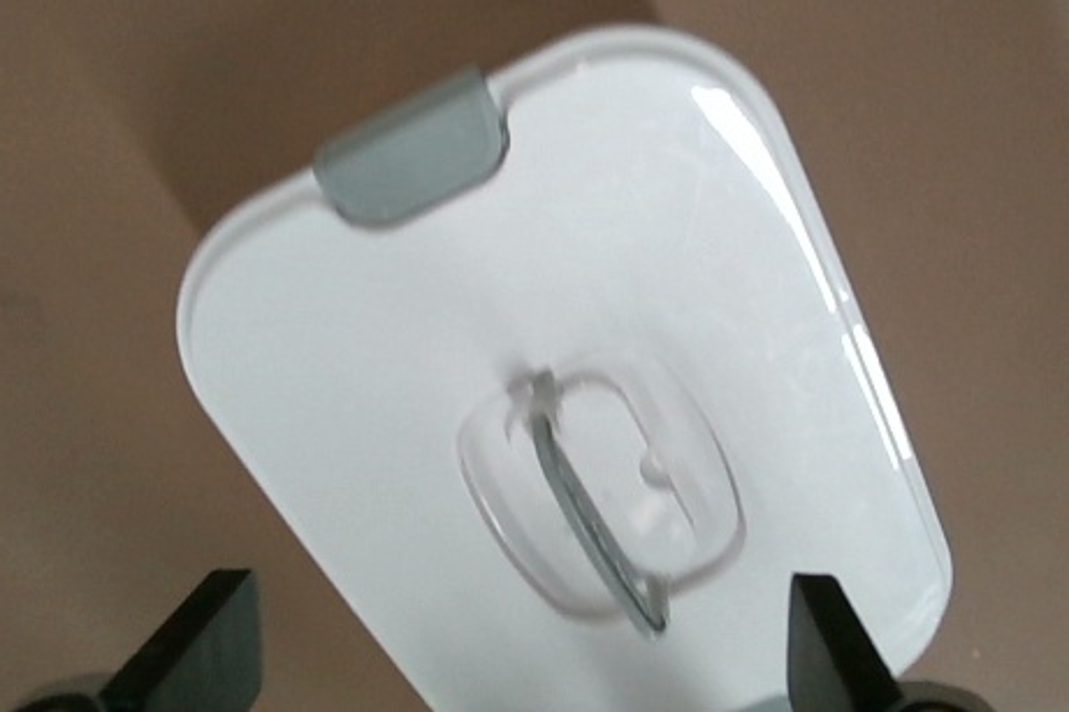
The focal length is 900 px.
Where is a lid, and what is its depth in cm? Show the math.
Pixel: (411, 416)
Endpoints: (325, 571), (854, 301)
Size in pixels = √((854 - 325)² + (571 - 301)²) = 594 px
Real size ≈ 23.6 cm
Distance from the camera = focal length × real size / size in pixels = 900 × 23.6 / 594 = 35.8 cm
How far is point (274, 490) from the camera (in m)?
0.350
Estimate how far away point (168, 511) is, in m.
0.522
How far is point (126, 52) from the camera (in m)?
0.428
